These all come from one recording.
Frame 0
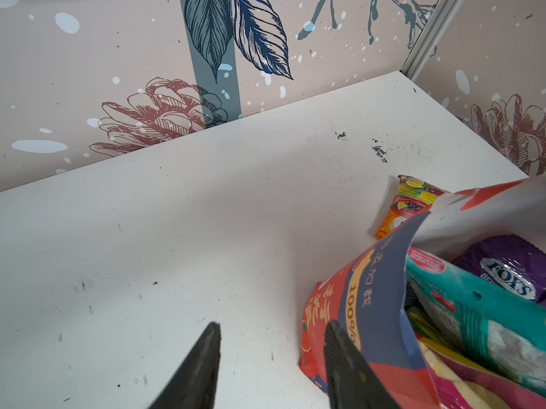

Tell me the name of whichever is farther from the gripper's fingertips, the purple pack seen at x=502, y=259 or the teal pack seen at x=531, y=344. The purple pack
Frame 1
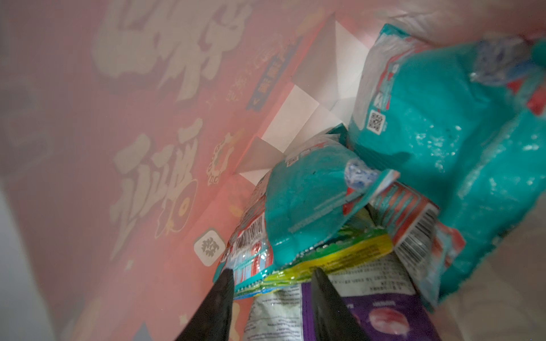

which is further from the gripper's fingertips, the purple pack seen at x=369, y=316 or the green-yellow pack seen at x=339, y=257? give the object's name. The purple pack
